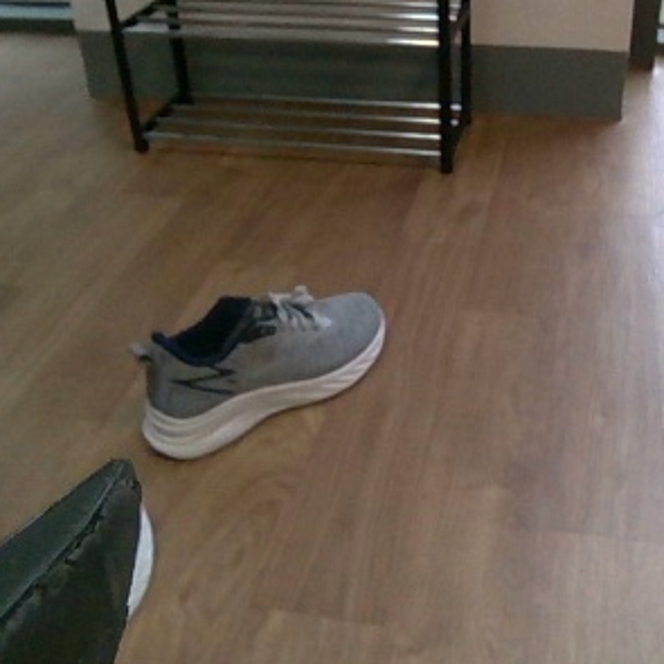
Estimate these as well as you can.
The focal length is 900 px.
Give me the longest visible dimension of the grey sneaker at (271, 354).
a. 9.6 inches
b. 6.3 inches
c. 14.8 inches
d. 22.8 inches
a
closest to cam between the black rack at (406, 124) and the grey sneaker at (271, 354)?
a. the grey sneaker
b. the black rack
a
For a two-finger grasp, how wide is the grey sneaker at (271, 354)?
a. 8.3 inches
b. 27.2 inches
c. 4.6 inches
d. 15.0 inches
c
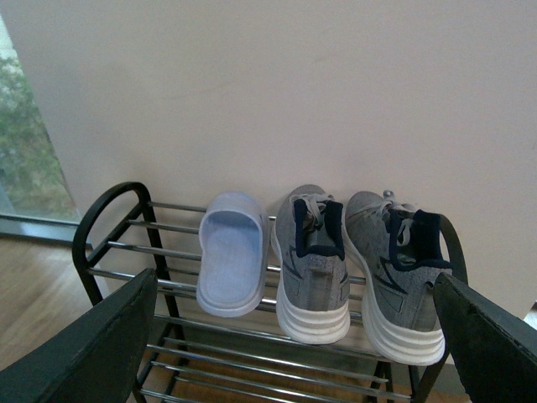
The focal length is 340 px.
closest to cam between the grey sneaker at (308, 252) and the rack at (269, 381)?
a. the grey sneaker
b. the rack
a
